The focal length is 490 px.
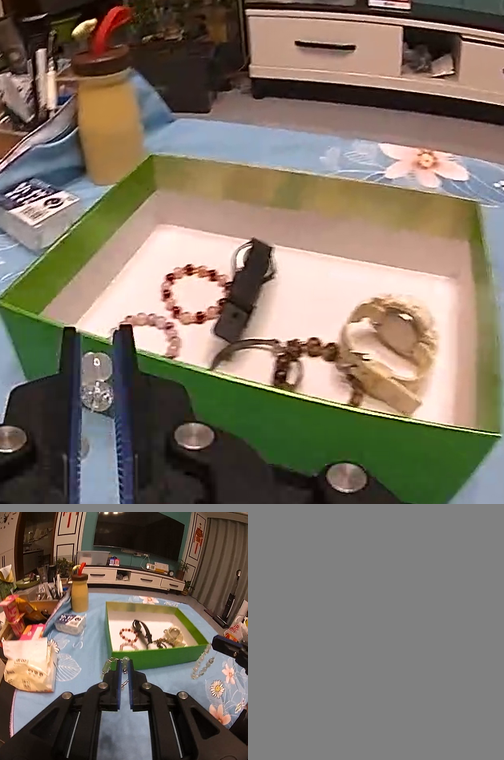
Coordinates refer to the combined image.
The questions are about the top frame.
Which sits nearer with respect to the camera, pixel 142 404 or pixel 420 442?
pixel 142 404

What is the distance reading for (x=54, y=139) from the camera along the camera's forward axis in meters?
0.476

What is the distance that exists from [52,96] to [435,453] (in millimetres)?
509

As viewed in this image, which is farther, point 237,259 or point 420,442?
point 237,259

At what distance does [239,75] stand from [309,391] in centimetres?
192.5

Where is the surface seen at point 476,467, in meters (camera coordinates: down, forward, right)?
(0.101, 0.205, 0.115)

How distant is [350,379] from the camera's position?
1.012ft

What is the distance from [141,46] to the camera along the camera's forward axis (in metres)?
1.911

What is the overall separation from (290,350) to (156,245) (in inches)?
6.42

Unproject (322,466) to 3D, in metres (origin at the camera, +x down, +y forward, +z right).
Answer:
(0.108, 0.238, 0.042)

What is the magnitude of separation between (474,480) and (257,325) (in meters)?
0.187

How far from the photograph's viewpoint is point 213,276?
0.386 m

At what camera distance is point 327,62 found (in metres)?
1.794

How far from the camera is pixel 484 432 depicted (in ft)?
0.631

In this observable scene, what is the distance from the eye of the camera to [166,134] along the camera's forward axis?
0.610 meters

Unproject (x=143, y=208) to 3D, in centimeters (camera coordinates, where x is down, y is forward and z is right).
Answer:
(-3.7, 41.0, -9.1)

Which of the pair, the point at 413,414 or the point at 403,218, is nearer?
the point at 413,414

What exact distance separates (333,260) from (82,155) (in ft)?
0.998

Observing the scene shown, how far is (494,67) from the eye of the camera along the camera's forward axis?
163.9 centimetres

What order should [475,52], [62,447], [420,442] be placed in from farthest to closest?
[475,52] → [420,442] → [62,447]

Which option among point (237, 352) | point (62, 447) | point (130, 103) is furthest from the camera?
point (130, 103)

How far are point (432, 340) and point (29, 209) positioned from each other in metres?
0.352

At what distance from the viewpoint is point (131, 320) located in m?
0.344
